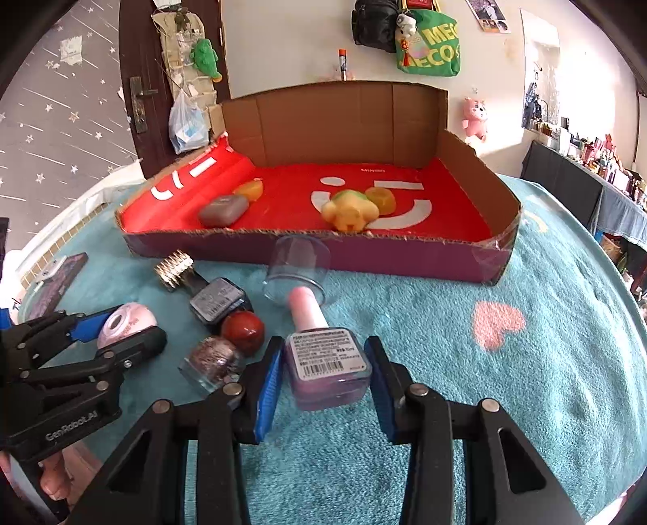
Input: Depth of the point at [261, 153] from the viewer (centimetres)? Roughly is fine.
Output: 38 centimetres
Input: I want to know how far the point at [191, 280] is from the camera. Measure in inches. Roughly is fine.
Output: 7 inches
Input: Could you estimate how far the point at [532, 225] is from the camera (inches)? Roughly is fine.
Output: 9 inches
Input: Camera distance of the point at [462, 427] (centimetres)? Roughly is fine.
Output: 6 centimetres
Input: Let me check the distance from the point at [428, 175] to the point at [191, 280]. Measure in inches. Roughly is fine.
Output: 13 inches
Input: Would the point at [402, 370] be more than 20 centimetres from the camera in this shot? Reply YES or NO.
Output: NO
